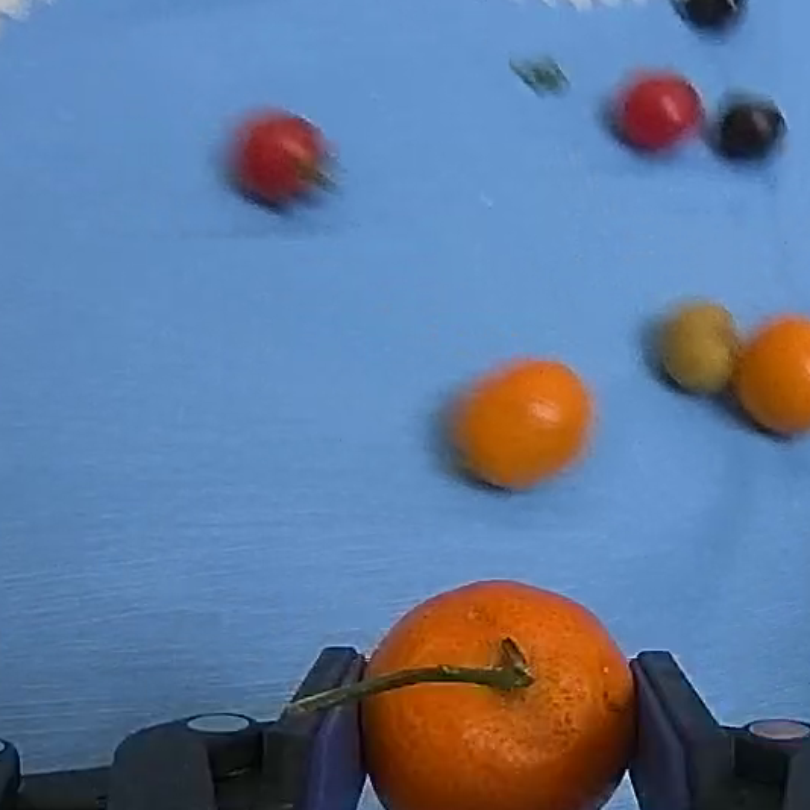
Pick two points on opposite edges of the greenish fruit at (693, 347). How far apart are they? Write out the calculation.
Physical size ≈ 3.0 cm
Endpoints: (682, 393), (705, 303)
Apparent size = √((705 − 682)² + (393 − 303)²) = 93 px
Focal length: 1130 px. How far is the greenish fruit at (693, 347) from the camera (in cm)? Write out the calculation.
Depth = focal length × physical size ÷ apparent size = 1130 × 3.0 ÷ 93 = 36.5 cm
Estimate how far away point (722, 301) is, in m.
0.382
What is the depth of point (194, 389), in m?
0.332
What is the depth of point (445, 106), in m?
0.411
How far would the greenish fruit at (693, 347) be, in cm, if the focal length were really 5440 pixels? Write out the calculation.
Depth = focal length × physical size ÷ apparent size = 5440 × 3.0 ÷ 93 = 175.5 cm
